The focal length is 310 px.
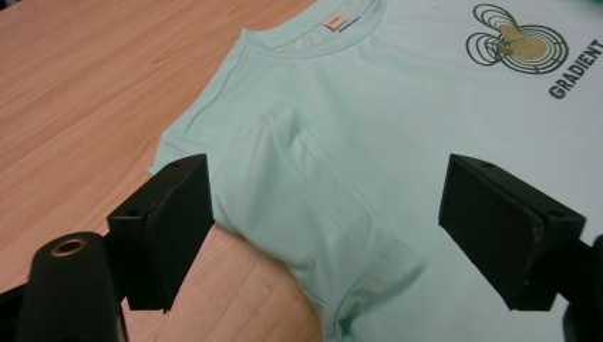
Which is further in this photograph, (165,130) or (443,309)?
(165,130)

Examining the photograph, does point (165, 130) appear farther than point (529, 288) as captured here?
Yes

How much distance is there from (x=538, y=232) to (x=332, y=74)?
175 mm

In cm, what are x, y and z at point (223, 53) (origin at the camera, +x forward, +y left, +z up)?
(23.9, 6.0, 9.1)

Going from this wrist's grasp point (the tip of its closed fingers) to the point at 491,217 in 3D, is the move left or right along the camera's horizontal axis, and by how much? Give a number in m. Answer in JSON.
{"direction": "right", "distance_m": 0.040}

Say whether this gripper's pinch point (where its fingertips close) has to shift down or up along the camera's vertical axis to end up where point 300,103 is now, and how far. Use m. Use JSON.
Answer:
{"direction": "up", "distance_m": 0.047}

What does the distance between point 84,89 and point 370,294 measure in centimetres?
24.4

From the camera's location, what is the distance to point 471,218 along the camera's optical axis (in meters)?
0.089

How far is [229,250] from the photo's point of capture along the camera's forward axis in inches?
6.39

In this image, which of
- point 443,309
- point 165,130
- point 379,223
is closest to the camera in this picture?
point 443,309

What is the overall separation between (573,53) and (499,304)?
0.187 metres

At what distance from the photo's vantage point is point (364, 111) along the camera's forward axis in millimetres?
200

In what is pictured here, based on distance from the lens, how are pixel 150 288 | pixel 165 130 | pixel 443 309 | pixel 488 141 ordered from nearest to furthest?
pixel 150 288, pixel 443 309, pixel 488 141, pixel 165 130

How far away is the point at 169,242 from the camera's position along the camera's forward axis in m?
0.076

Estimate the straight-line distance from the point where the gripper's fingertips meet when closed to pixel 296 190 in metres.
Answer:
0.066

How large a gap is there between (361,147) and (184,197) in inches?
4.92

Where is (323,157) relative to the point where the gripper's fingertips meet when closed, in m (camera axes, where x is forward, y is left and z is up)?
(0.074, -0.003, 0.010)

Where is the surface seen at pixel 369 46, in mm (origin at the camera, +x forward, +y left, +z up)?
(231, -50, 94)

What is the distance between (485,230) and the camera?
0.084 metres

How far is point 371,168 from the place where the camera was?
180 millimetres

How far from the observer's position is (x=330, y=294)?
0.482 feet

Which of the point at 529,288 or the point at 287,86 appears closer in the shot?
the point at 529,288

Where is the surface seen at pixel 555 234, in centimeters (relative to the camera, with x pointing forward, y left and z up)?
(6.7, -5.5, -1.4)

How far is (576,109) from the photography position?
0.623 feet

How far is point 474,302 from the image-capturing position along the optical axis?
0.142m

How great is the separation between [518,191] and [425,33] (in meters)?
0.196

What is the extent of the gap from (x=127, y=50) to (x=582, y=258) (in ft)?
0.972
